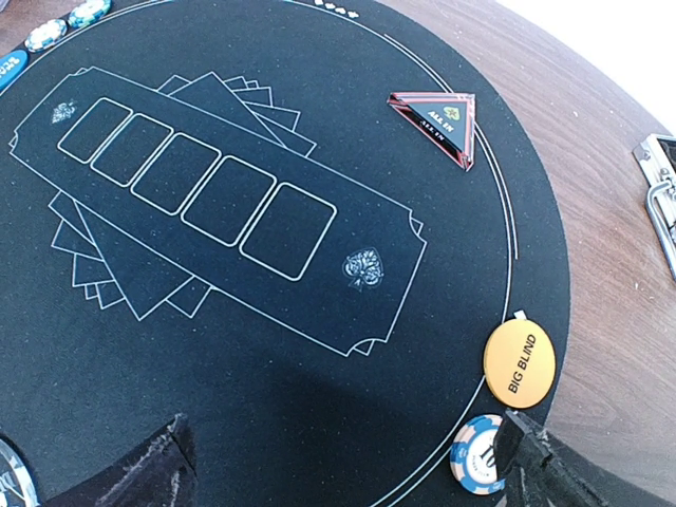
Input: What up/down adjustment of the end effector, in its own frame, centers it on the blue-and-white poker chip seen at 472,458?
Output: down: 2.4in
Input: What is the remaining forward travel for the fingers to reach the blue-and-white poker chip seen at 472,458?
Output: approx. 1.1in
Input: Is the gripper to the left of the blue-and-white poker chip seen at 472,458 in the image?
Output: yep
